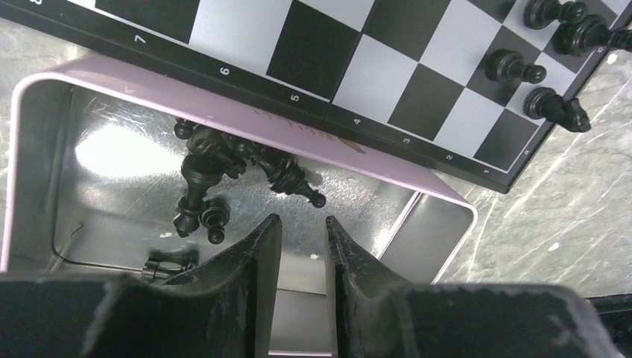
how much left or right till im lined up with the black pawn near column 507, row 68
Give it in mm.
99 millimeters right
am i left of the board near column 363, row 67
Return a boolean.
True
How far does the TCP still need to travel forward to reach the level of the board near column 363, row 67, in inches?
~2.0 inches
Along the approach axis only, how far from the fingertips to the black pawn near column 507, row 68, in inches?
~2.4 inches
